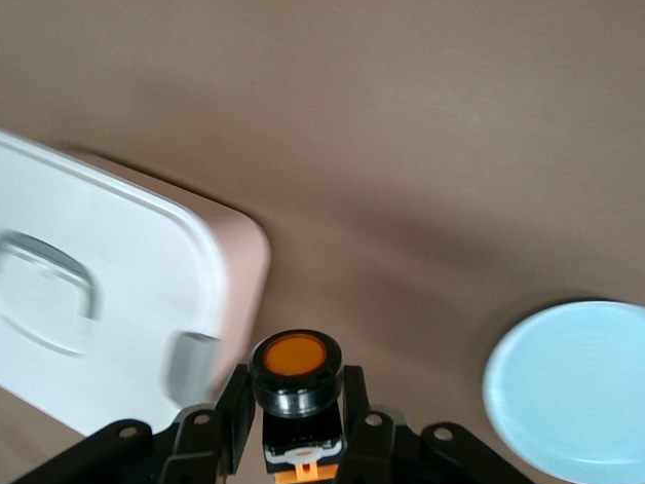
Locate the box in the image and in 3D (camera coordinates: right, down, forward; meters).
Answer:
(109,305), at (-0.175, 0.052, 0.326)

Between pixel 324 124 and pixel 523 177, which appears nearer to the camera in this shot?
pixel 523 177

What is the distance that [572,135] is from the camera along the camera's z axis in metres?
0.337

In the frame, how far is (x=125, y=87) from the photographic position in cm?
46.4

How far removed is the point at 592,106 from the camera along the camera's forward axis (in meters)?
0.329

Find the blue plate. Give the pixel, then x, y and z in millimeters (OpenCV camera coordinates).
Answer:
[575, 393], at (240, 144, 370)

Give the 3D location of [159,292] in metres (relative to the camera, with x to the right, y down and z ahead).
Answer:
(-0.126, 0.039, 0.307)

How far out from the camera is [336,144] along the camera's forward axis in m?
0.401

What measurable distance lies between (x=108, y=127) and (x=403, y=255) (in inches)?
15.02

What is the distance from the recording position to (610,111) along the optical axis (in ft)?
1.070

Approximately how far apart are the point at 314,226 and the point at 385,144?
0.111 metres

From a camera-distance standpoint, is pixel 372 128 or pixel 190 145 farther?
pixel 190 145

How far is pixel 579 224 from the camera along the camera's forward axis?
348 millimetres

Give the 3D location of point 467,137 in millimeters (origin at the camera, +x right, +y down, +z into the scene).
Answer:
(133, -96, 363)

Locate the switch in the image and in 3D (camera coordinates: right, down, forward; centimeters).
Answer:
(295, 393), at (-0.9, 5.1, 13.5)

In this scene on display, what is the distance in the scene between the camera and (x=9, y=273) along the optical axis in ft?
1.162

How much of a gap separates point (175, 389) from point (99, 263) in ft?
0.390

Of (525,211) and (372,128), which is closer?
(525,211)

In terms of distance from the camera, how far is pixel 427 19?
0.356m

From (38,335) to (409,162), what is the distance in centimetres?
37.7
